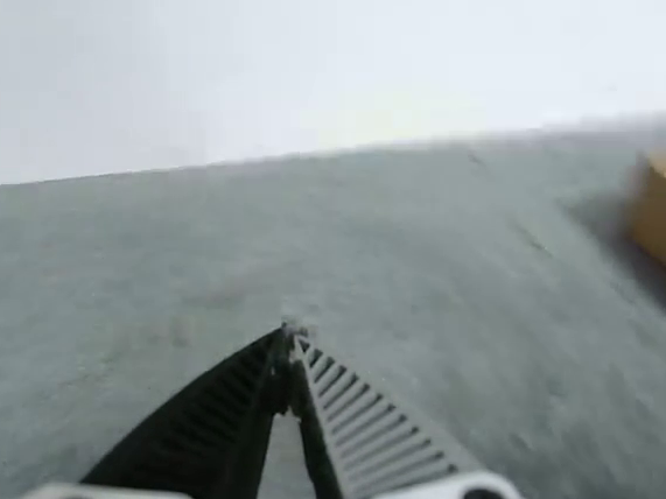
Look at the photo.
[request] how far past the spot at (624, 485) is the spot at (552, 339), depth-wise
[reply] 64 millimeters
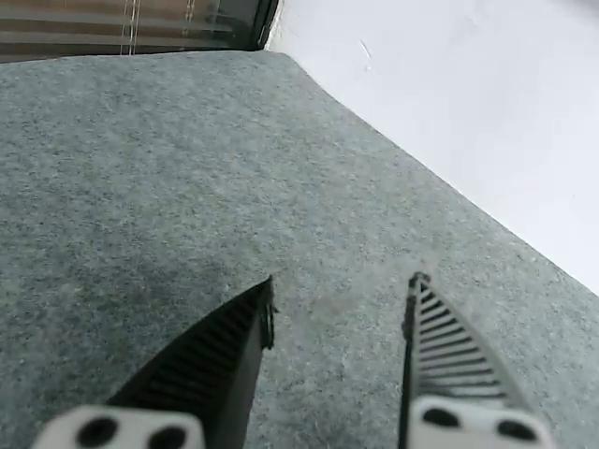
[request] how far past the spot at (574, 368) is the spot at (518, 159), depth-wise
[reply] 95 millimeters
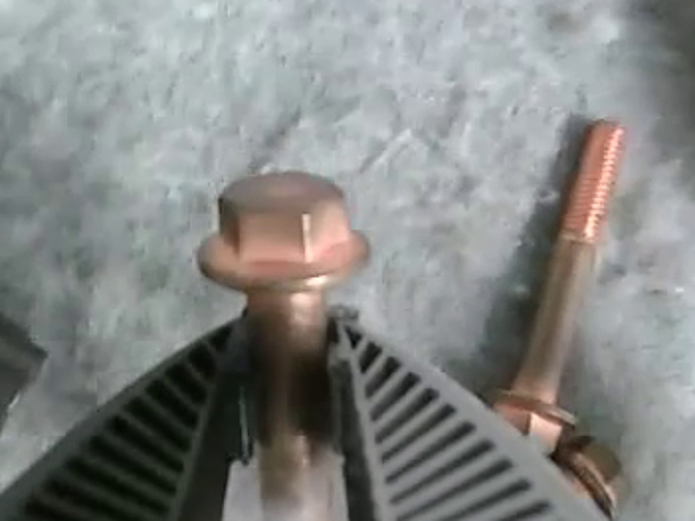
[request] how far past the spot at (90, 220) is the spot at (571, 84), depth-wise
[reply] 39 millimeters
